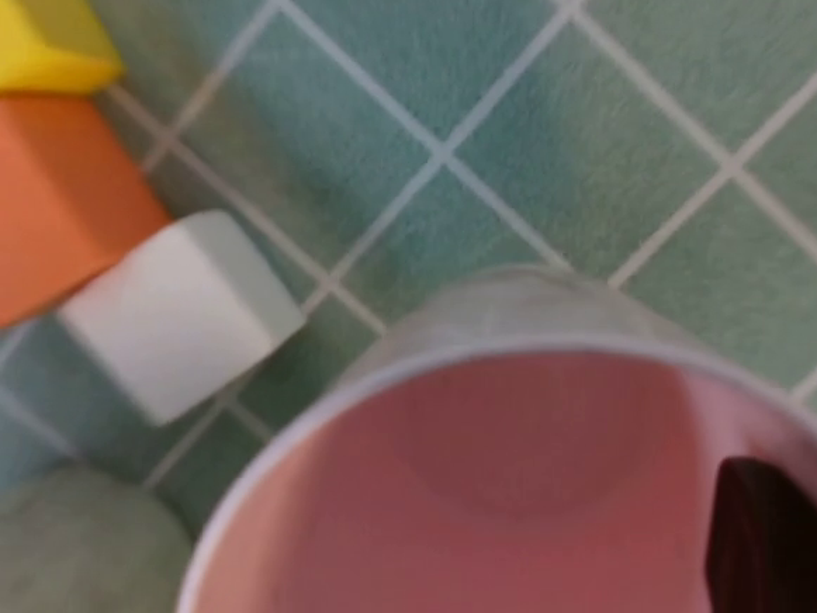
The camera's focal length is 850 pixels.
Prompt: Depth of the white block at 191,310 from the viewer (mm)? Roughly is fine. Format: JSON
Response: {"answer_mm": 167}

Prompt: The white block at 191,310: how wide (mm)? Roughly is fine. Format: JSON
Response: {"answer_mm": 39}

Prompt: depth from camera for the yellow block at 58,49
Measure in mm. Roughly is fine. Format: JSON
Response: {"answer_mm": 162}

